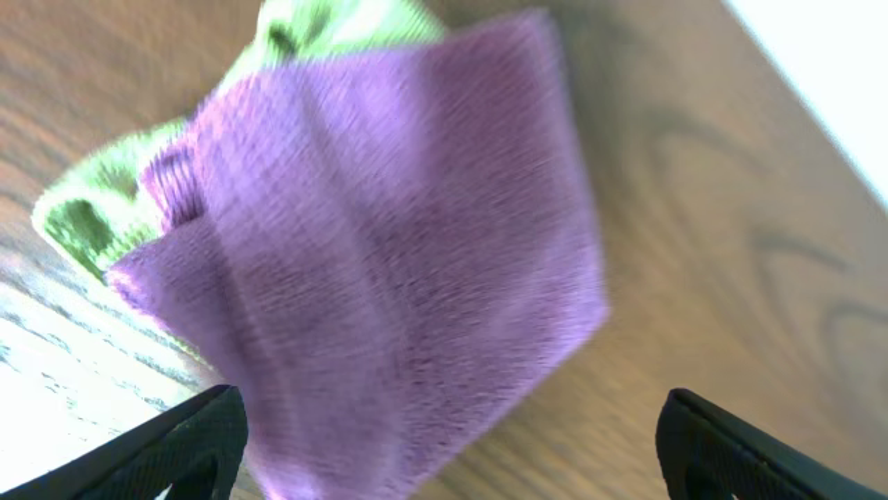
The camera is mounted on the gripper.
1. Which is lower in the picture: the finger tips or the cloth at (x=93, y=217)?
the finger tips
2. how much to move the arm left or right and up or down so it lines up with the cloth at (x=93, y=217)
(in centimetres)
11.9 centimeters left, 1.6 centimeters up
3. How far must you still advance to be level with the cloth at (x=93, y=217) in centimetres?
6.9 centimeters
